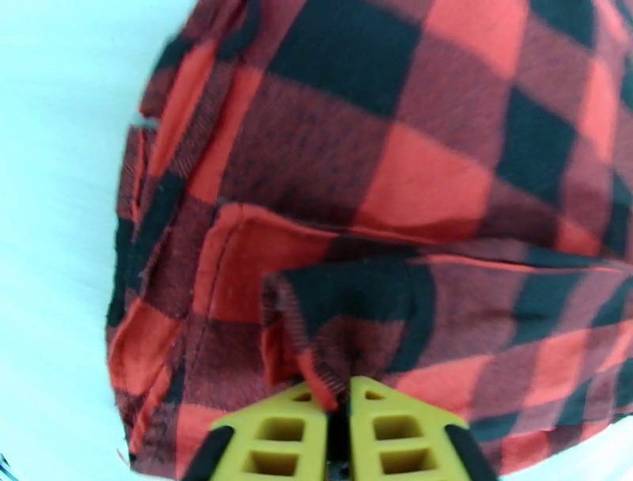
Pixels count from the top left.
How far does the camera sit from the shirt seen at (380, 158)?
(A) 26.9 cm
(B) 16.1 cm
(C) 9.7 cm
C
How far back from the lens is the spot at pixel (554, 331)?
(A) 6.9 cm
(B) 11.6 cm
B
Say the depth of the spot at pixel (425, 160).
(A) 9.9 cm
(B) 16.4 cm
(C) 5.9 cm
A
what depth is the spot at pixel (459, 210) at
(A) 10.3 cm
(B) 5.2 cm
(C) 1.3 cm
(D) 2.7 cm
A
